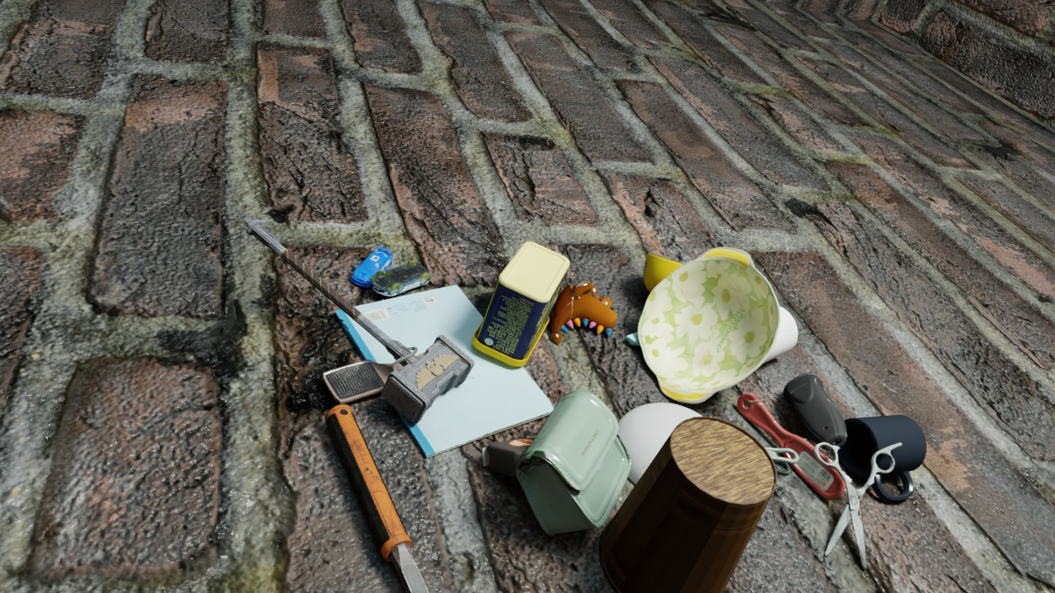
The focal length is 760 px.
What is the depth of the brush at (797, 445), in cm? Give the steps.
Opposite edges: (742, 393), (840, 497)
Actual span across the line of sight ≈ 17.8 cm
Span in the image = √((840 - 742)² + (497 - 393)²) = 143 px
Depth = focal length × actual span / span in the image = 760 × 17.8 / 143 = 94.6 cm
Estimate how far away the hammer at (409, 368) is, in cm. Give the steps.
Opposite edges: (245, 223), (473, 364)
Actual span across the line of sight ≈ 31.2 cm
Span in the image = √((473 - 245)² + (364 - 223)²) = 268 px
Depth = focal length × actual span / span in the image = 760 × 31.2 / 268 = 88.5 cm
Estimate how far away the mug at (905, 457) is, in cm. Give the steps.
Opposite edges: (887, 415), (887, 503)
Actual span across the line of sight ≈ 10.9 cm
Span in the image = 503 - 415 = 88 px
Depth = focal length × actual span / span in the image = 760 × 10.9 / 88 = 94.1 cm
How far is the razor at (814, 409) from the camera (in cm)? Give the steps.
Opposite edges: (795, 377), (840, 445)
Actual span across the line of sight ≈ 10.4 cm
Span in the image = √((840 - 795)² + (445 - 377)²) = 82 px
Depth = focal length × actual span / span in the image = 760 × 10.4 / 82 = 96.4 cm
